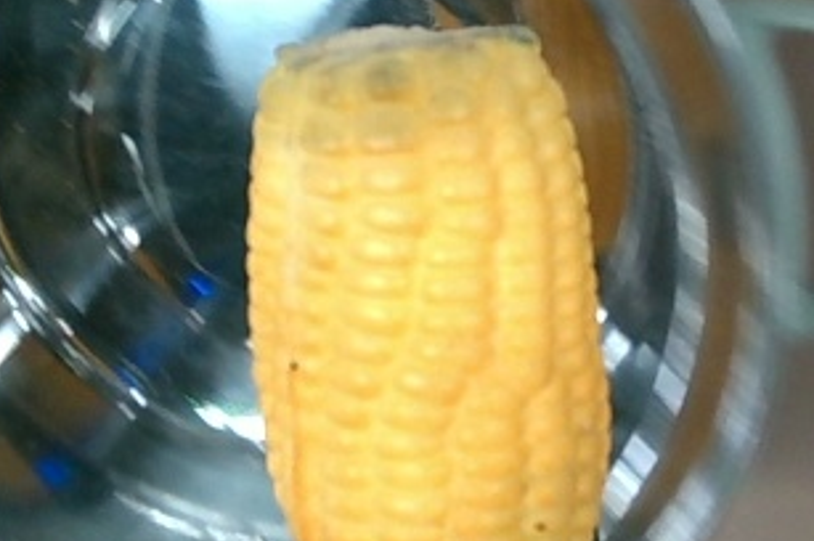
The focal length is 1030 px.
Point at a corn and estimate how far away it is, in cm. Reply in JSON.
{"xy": [422, 277], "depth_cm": 11.9}
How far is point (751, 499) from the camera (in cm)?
37.8
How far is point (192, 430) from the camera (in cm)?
30.5
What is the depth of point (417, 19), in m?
0.28
